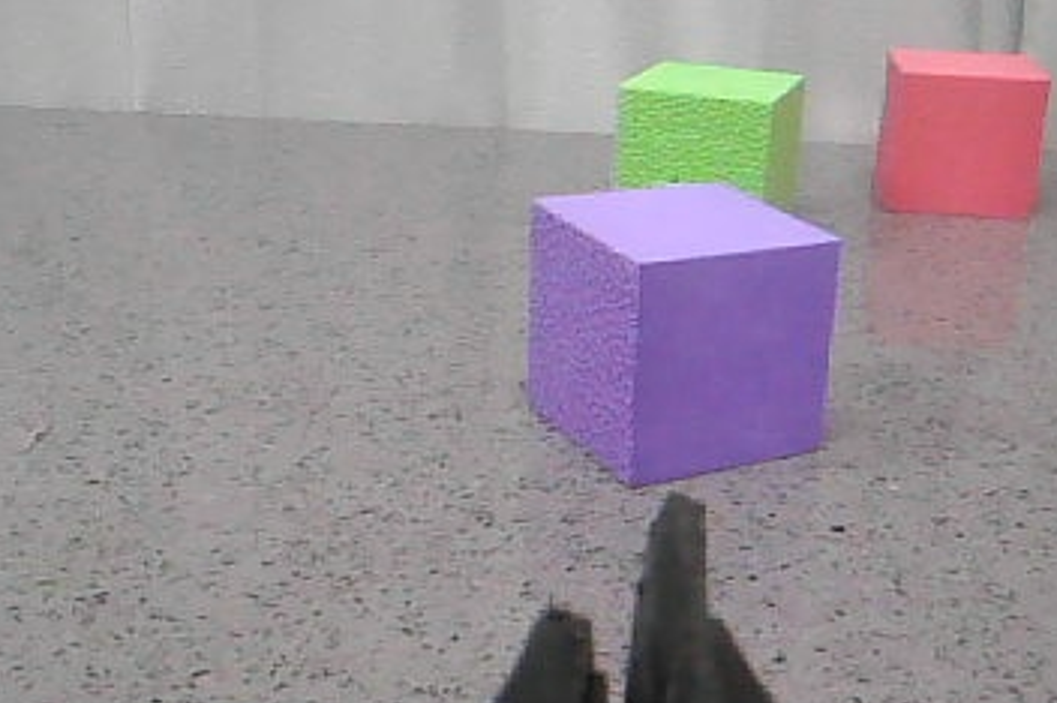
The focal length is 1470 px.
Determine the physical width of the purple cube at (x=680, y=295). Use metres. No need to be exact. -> About 0.08 m.
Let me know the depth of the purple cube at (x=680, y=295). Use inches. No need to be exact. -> About 14 in.
